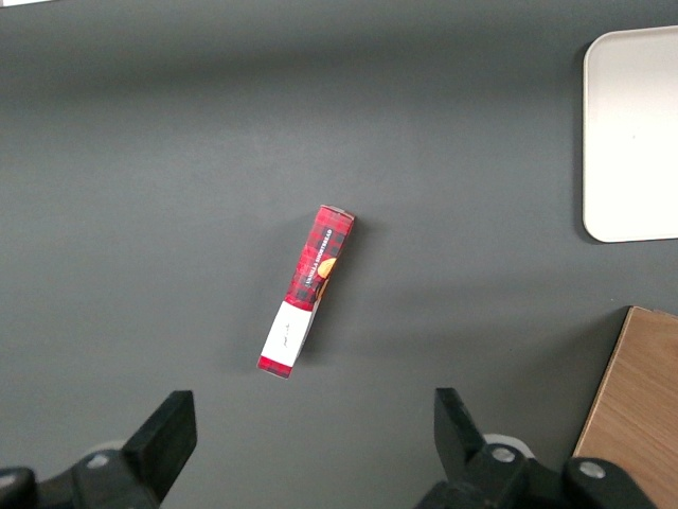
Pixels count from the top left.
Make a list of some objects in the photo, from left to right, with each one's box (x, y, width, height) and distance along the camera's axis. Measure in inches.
red and white box: [257, 205, 98, 174]; 19.4 in
white plastic tray: [584, 27, 94, 215]; 20.4 in

